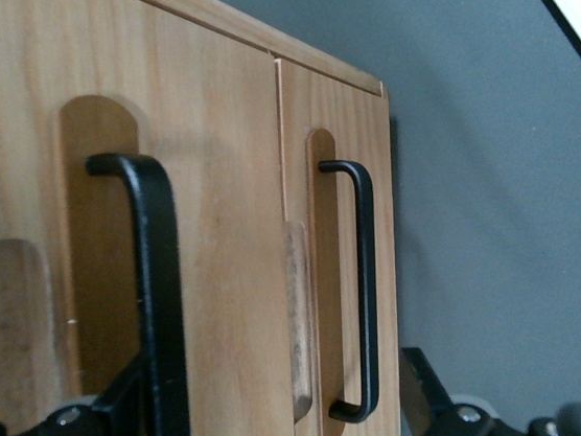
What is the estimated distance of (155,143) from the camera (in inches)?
6.30

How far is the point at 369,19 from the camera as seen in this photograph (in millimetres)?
367

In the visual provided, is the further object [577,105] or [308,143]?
[577,105]

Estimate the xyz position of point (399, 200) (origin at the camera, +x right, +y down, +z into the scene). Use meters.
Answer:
(0.100, -0.016, 0.365)

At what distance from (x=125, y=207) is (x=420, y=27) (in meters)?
0.30

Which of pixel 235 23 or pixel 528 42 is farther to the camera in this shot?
pixel 528 42

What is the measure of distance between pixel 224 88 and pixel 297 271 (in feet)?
0.35

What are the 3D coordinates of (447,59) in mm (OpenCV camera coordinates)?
(131, -132, 329)

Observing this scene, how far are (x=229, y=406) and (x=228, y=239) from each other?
0.08m

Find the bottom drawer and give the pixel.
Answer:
(342,153)

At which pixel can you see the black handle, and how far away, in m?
(158, 279), 0.119 m

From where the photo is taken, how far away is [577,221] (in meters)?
0.28

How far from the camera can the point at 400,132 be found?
359 mm

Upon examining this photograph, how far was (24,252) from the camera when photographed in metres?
0.12

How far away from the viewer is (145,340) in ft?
0.39

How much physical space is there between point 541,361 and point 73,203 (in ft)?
1.11

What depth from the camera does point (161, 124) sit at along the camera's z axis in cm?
16.2

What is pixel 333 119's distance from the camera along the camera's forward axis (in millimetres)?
269
